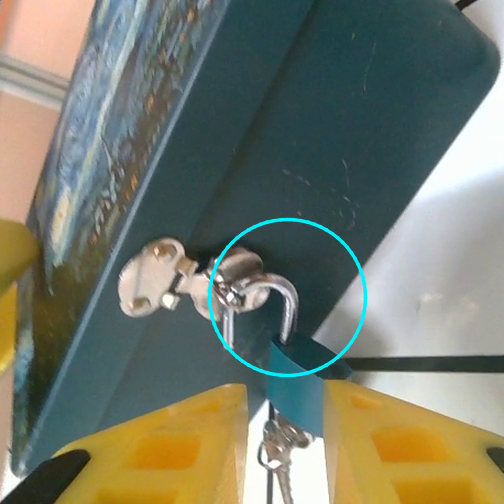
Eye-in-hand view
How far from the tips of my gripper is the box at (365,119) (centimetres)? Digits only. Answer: 6.8
